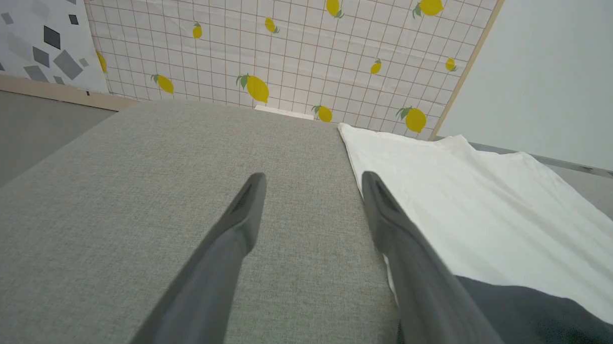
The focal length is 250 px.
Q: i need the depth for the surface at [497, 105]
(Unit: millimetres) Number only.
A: 1036
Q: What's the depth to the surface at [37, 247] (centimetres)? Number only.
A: 17.1
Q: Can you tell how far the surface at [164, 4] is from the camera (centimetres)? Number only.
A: 72.5
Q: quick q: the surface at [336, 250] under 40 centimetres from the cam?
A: yes
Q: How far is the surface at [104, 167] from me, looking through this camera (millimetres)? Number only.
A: 249
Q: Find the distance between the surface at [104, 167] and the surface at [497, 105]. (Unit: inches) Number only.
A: 52.4
